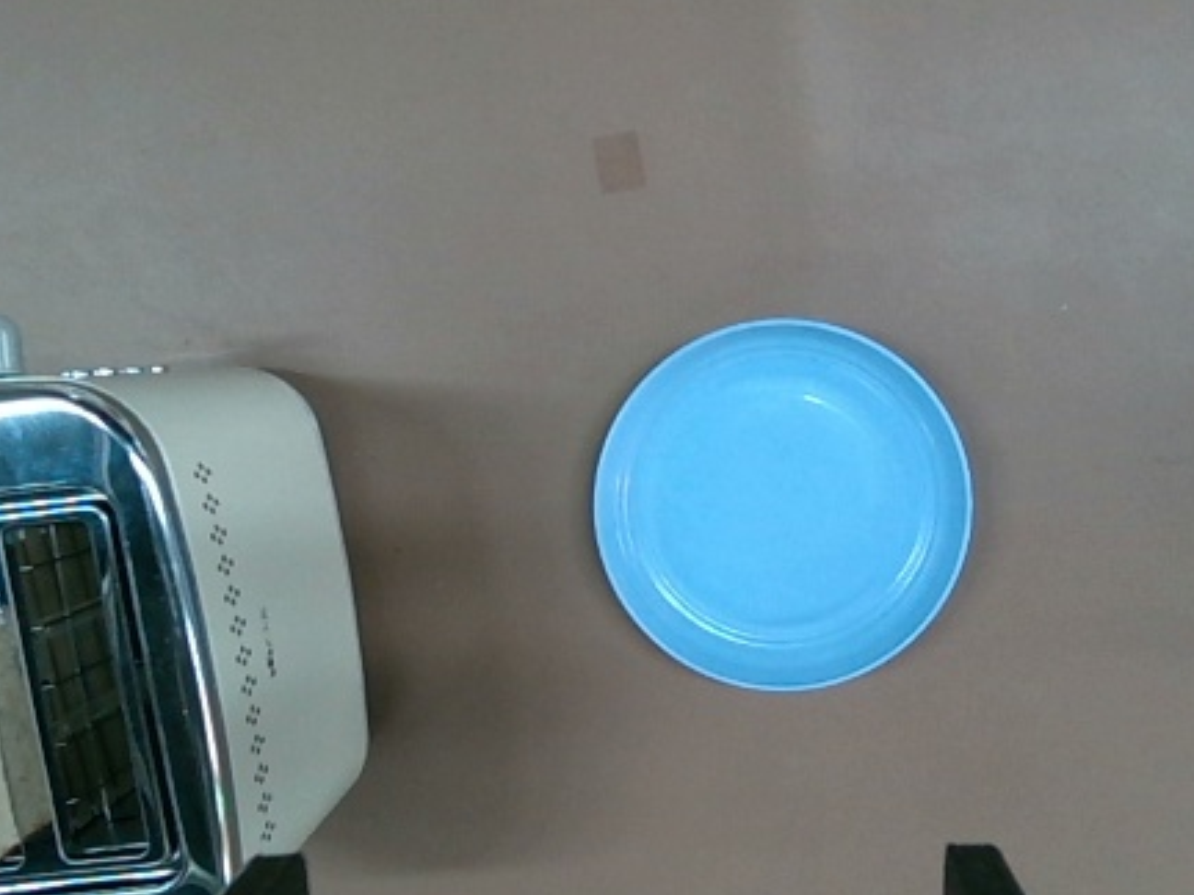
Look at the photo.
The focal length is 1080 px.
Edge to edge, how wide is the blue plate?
About 20.0 cm

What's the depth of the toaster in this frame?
About 41.2 cm

